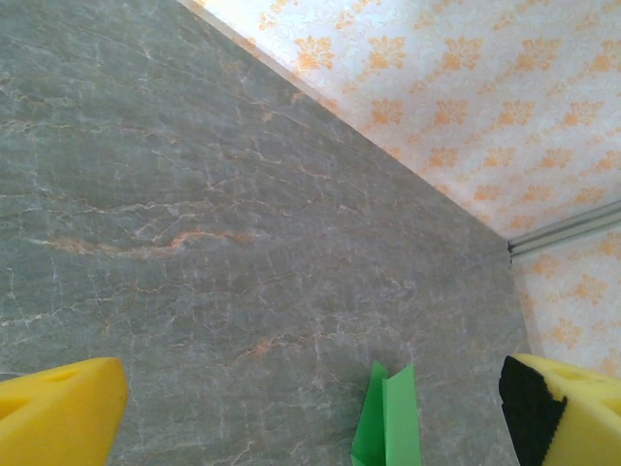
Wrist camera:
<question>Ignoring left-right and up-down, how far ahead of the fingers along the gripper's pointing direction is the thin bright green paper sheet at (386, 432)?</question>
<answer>The gripper's remaining advance to be level with the thin bright green paper sheet at (386, 432) is 15.3 cm.</answer>
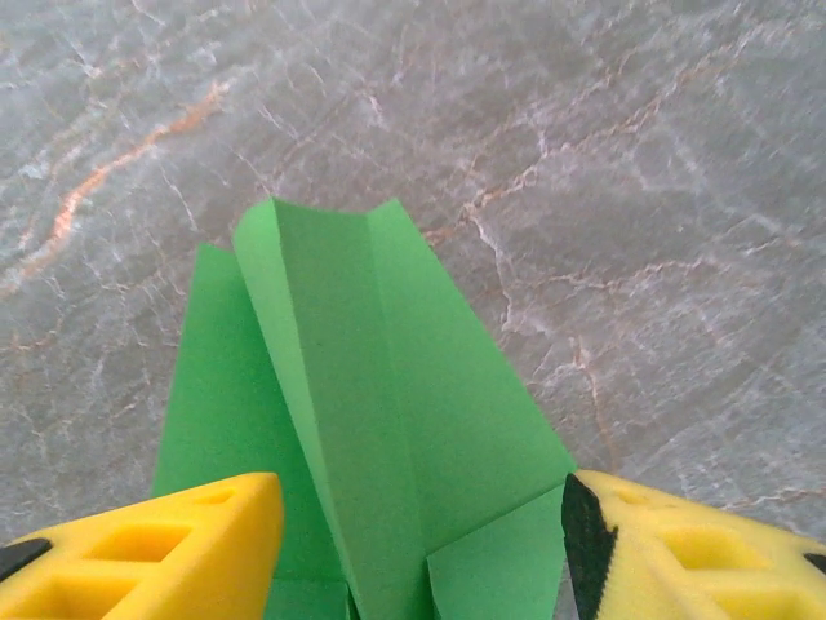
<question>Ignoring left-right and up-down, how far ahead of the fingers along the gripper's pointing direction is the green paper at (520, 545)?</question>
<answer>The gripper's remaining advance to be level with the green paper at (520, 545) is 3.0 cm.</answer>
